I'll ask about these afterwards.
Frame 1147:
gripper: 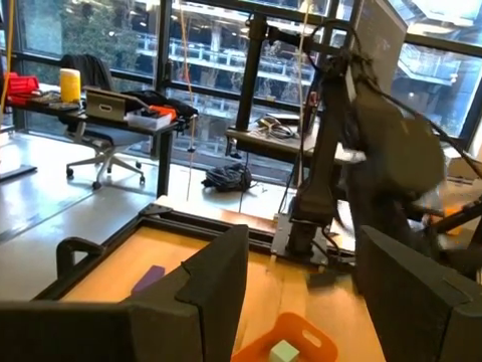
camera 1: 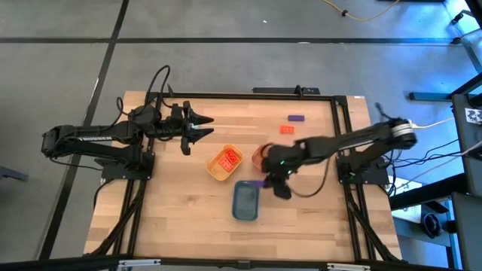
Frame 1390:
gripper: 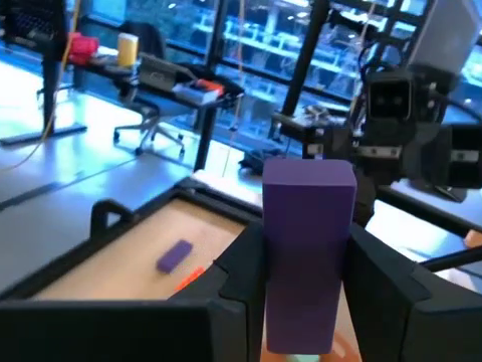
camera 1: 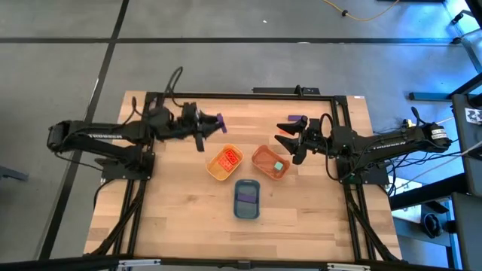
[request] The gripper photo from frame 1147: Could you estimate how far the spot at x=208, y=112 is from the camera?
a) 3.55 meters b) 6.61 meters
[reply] a
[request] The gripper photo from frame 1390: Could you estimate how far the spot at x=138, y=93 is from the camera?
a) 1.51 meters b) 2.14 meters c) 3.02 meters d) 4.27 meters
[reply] c
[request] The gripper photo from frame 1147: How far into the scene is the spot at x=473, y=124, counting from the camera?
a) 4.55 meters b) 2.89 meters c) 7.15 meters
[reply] b
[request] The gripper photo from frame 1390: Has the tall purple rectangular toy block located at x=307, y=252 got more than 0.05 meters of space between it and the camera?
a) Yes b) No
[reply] a
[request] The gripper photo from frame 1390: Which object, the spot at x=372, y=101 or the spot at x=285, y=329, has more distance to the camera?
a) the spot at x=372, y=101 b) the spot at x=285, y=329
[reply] a
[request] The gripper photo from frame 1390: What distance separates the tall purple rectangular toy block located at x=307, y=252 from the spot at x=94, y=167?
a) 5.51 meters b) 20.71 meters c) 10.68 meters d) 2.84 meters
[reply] d
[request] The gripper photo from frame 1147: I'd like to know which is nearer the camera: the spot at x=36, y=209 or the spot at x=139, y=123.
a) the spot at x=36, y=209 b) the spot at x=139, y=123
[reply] b
